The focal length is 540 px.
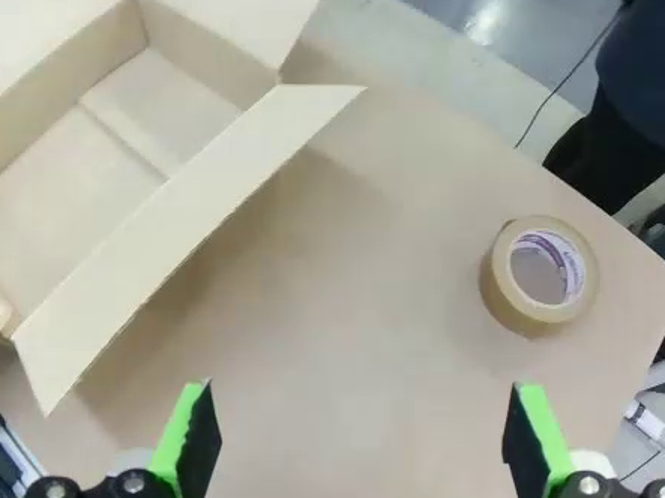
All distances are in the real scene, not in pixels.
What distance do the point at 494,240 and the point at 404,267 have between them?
0.093 m

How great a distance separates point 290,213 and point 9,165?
0.363m

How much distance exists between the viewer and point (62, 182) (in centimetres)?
56.7

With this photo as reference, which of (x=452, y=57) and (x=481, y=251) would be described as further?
(x=452, y=57)

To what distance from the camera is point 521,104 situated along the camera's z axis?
68.70 inches

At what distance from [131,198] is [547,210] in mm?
457

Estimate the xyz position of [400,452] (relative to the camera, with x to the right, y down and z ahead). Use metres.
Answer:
(0.060, 0.182, 0.455)

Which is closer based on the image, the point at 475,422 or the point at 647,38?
the point at 475,422

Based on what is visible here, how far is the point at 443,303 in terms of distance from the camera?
0.514 metres

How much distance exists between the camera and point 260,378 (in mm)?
481

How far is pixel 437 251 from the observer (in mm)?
537

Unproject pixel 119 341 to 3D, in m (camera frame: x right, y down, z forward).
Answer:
(-0.208, 0.091, 0.492)

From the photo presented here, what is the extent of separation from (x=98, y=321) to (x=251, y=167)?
157mm

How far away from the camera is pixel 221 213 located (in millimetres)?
360

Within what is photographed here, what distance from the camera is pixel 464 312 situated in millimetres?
511

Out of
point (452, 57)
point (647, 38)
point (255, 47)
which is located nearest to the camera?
point (255, 47)

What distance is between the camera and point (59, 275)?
20.41 inches

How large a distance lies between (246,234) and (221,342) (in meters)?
0.115

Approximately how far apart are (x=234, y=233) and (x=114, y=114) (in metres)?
0.233

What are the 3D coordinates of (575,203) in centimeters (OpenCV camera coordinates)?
(27.4, -5.1, 56.2)

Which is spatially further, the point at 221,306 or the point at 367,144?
the point at 367,144

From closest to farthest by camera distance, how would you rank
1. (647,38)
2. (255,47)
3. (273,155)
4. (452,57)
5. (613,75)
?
(273,155), (255,47), (647,38), (613,75), (452,57)

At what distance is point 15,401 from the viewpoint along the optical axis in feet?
1.515
